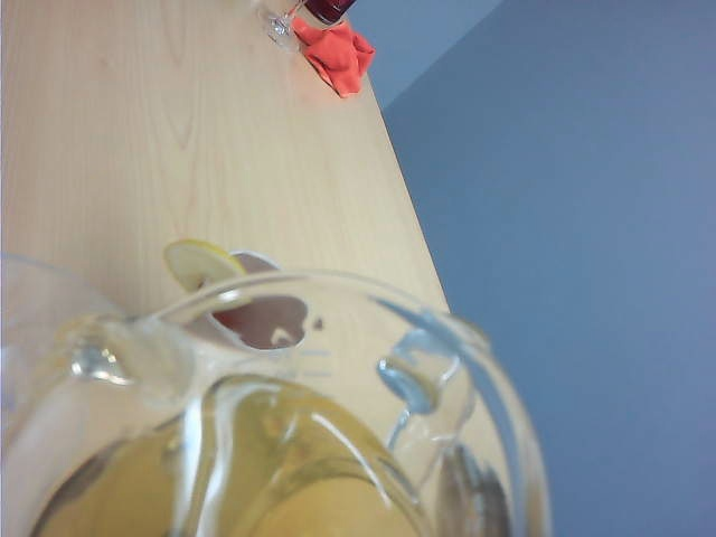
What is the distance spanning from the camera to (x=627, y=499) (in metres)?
1.36

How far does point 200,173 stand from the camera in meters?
0.47

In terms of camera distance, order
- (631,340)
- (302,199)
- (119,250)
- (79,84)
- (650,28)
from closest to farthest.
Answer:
(119,250) → (79,84) → (302,199) → (631,340) → (650,28)

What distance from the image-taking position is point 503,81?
2028mm

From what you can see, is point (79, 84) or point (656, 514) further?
point (656, 514)

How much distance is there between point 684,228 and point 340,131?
45.86 inches

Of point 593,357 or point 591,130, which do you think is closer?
point 593,357

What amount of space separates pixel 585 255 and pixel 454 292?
495mm

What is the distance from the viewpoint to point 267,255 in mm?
476

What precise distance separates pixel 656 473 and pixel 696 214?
707mm

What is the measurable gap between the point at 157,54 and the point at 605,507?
151.0 cm

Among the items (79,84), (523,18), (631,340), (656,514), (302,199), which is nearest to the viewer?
(79,84)

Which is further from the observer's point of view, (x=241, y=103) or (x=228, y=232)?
(x=241, y=103)

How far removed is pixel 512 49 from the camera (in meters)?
2.04

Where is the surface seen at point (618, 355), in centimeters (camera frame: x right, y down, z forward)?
(72.4, 25.2, 146.1)

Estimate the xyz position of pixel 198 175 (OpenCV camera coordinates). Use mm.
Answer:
(-151, -83, 463)

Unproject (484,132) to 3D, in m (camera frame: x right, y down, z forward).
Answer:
(0.480, -0.535, 2.032)

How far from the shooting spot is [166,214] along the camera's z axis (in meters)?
0.41

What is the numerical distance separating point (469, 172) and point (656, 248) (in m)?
0.78

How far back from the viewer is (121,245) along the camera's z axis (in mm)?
368

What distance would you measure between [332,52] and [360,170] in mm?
191

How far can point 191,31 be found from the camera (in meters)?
0.57

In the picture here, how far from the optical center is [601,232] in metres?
1.59
